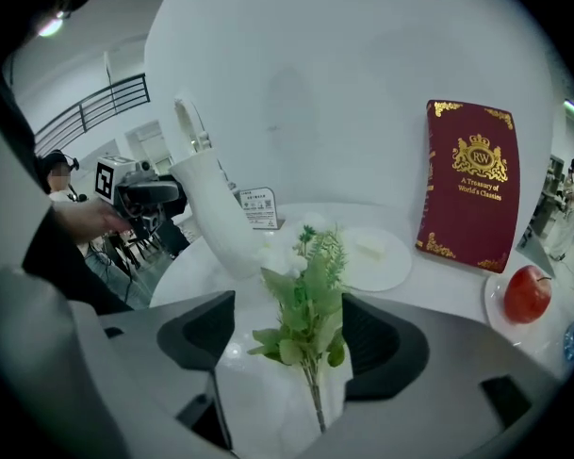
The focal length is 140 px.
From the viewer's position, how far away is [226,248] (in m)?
0.23

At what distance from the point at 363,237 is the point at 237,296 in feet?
0.89

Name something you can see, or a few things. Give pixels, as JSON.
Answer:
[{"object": "red book", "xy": [468, 184]}]

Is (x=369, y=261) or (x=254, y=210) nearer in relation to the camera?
(x=369, y=261)

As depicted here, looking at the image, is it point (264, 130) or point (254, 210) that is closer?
point (254, 210)

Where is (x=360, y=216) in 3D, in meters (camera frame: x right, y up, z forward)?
(0.193, 0.034, 0.348)

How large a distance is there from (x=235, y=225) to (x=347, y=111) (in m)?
0.38

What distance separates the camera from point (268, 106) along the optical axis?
0.40m

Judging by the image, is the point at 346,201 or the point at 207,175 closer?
the point at 207,175

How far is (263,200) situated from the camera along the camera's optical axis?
1.259 ft

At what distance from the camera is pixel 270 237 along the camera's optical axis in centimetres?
37.9

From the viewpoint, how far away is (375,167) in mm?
315

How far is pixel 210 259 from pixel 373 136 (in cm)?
52.5

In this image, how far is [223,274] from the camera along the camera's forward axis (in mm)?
299

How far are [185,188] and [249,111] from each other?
509 mm

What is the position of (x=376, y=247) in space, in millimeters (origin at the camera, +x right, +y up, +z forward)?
(164, -34, 236)

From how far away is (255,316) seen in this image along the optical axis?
0.678 feet

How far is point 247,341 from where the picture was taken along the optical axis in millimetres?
170
